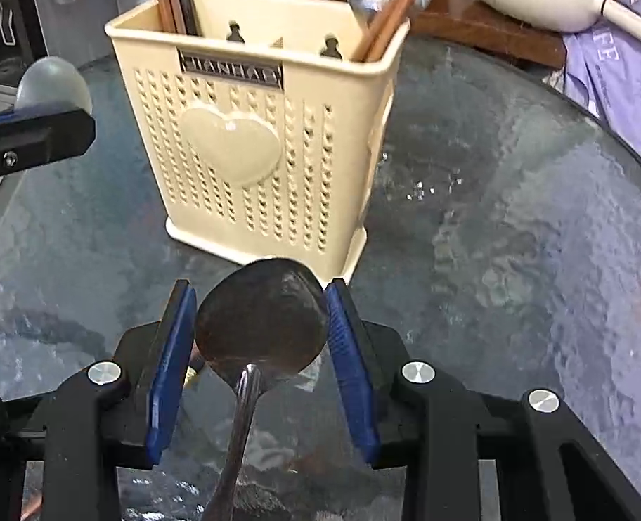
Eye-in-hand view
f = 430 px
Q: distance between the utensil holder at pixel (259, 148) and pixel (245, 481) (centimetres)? 16.8cm
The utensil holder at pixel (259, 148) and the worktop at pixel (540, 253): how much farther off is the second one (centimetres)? 10.4cm
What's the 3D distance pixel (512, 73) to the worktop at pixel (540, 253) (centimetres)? 30.8cm
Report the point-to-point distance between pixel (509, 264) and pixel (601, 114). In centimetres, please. 48.0cm
